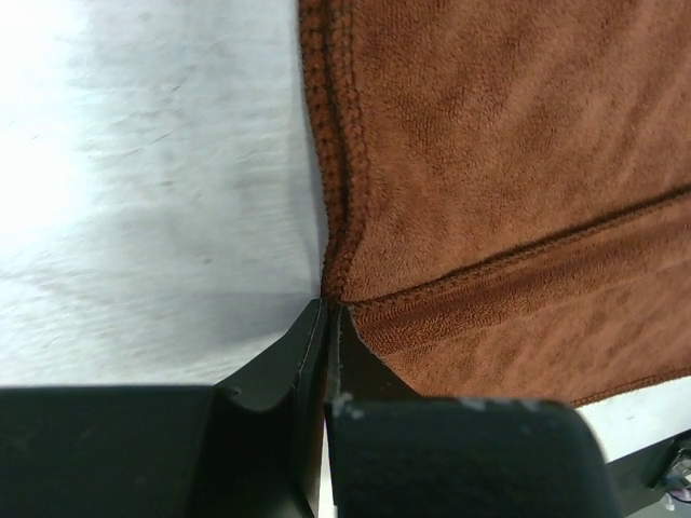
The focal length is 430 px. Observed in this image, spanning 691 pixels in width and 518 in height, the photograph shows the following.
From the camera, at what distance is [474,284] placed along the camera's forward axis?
0.165m

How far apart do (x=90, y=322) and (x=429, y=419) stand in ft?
0.403

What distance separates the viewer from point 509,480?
29 millimetres

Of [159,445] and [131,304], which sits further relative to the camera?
[131,304]

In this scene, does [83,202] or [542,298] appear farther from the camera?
[542,298]

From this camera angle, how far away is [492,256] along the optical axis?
0.537 feet

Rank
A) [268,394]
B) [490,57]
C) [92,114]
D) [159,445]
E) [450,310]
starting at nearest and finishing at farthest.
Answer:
1. [159,445]
2. [268,394]
3. [92,114]
4. [490,57]
5. [450,310]

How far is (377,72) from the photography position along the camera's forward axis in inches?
4.50

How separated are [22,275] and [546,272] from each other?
0.181 metres

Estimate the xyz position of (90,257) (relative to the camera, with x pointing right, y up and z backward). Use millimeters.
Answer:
(-69, 2, -115)

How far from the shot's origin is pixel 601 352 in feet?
0.761

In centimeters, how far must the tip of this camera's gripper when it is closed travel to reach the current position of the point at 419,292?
3.5

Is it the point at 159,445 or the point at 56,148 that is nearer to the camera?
the point at 159,445

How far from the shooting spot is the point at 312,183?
0.127 metres

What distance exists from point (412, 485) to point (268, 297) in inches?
4.60

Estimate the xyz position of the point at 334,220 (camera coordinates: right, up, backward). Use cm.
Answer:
(-0.3, 1.3, -13.1)

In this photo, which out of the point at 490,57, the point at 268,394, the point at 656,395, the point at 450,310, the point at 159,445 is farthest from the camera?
the point at 656,395

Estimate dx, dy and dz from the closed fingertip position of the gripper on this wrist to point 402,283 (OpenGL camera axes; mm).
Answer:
(26, 10, -3)

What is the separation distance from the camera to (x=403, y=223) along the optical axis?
139mm

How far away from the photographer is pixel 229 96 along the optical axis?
0.107 metres

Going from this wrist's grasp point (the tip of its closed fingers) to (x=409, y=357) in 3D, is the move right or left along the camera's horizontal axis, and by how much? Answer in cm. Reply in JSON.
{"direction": "right", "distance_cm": 3.2}

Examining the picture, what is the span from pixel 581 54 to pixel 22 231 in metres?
0.170

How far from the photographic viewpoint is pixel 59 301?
11.8cm

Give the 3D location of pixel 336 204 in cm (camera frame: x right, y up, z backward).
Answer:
(-0.2, 1.8, -12.8)

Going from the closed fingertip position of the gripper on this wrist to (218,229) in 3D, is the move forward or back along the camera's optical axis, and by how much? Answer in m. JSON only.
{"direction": "back", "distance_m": 0.025}

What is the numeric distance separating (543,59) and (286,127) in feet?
0.271

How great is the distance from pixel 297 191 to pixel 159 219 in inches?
1.56
